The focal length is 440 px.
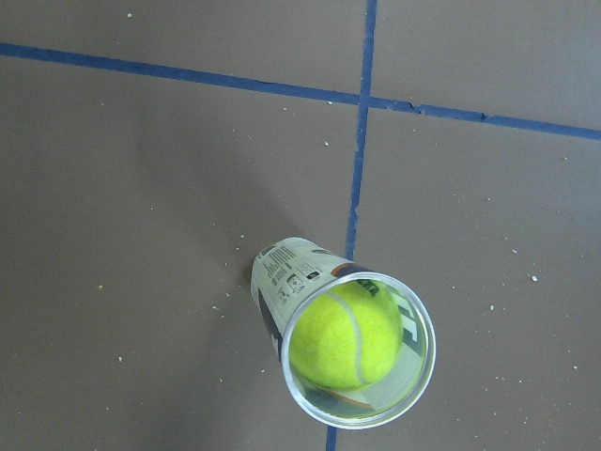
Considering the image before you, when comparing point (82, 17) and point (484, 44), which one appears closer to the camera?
point (82, 17)

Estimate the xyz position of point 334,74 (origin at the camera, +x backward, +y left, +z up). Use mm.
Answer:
(-405, -32, 142)

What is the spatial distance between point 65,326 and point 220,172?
7.48 inches

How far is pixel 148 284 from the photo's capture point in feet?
1.275

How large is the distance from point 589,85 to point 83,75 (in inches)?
19.54

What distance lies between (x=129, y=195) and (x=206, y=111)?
0.100m

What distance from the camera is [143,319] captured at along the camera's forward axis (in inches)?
15.36

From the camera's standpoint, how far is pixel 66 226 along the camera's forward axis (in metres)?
0.372

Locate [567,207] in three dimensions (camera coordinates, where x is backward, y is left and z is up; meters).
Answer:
(-0.464, -0.285, 0.022)

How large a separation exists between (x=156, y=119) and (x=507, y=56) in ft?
1.139

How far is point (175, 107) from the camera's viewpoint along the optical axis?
38.1 cm

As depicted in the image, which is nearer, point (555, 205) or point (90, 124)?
point (90, 124)

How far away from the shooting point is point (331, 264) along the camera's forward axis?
0.785 ft

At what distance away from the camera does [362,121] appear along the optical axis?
0.414 m

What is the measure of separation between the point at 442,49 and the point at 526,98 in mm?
103

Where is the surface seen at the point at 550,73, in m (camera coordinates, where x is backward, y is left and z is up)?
(-0.448, -0.258, 0.158)

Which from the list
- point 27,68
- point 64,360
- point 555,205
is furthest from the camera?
point 555,205

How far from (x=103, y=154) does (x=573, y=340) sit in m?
0.517

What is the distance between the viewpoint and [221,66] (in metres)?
0.386

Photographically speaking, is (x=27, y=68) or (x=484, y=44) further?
(x=484, y=44)

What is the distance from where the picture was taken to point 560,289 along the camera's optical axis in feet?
1.545

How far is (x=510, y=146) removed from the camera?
1.462ft

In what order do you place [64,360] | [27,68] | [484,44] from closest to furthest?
[27,68] < [64,360] < [484,44]
